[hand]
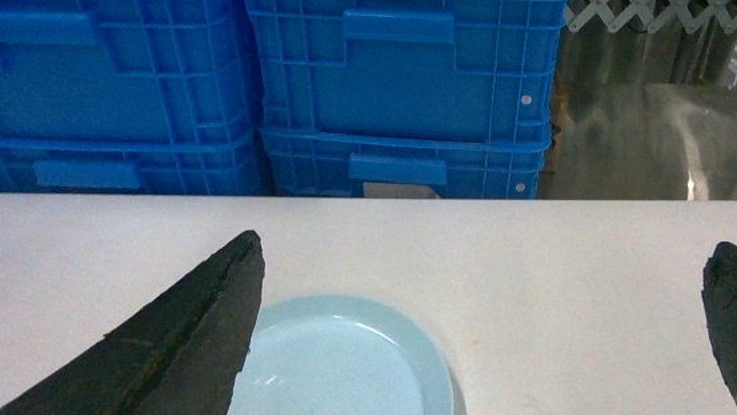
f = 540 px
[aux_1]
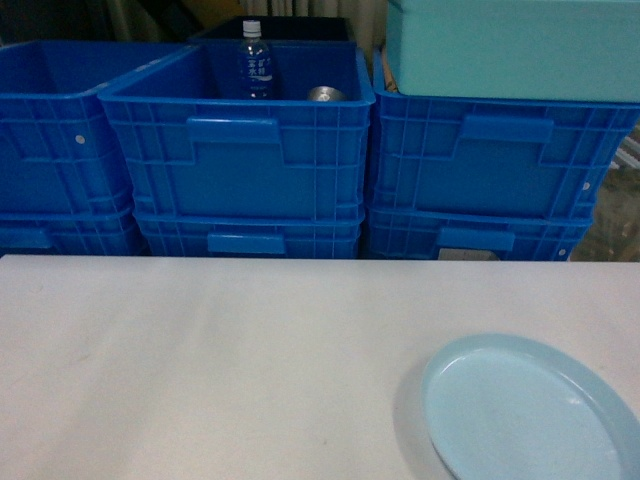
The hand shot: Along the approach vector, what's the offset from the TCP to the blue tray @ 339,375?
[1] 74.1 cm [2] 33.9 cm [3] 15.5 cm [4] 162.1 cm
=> [3] 15.5 cm
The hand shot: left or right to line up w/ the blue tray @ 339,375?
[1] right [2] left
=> [2] left
